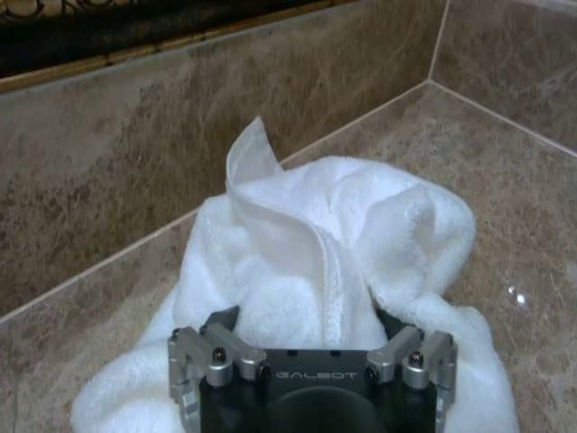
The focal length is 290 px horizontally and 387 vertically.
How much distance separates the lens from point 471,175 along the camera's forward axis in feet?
1.08

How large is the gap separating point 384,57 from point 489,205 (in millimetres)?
181

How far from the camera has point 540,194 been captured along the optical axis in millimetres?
314

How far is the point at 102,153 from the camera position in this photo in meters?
0.20

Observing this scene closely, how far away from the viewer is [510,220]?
0.949ft

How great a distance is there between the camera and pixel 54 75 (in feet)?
0.58

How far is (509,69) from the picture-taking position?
393 mm

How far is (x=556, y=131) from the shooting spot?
373mm

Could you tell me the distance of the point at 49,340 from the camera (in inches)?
7.83

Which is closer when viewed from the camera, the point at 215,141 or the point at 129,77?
the point at 129,77

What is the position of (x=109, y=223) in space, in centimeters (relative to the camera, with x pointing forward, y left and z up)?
(22.8, 14.2, -0.4)

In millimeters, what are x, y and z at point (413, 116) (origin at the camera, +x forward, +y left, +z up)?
(397, -164, 101)

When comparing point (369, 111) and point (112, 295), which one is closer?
point (112, 295)

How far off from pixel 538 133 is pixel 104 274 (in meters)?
0.51

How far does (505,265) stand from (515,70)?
0.25 m

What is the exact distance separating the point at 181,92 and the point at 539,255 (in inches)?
12.83

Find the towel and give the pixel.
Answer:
(297, 234)

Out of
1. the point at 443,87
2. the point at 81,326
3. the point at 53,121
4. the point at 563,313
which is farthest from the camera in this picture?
the point at 443,87
